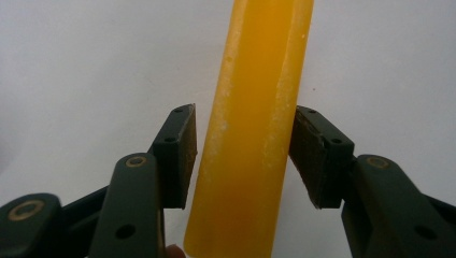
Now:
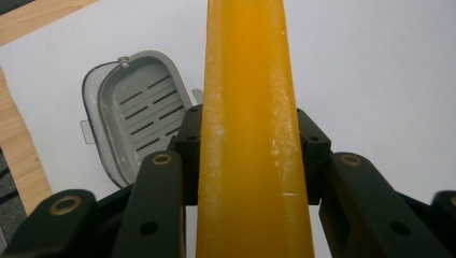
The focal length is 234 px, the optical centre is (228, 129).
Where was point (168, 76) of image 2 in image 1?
out of view
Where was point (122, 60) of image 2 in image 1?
out of view
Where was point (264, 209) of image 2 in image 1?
moved
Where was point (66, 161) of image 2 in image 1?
out of view
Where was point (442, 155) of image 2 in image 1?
[341, 44]
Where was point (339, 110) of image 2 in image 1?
[173, 16]
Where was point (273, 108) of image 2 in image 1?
moved
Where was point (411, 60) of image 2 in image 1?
out of view
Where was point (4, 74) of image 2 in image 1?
out of view
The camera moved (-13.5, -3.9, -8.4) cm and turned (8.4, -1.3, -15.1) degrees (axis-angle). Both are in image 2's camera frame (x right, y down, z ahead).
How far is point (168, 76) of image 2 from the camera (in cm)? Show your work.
In image 1: out of view, so can't triangulate
Estimated depth: about 21.3 cm
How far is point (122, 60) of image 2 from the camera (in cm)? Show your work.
In image 1: out of view, so can't triangulate
Estimated depth: about 20.8 cm
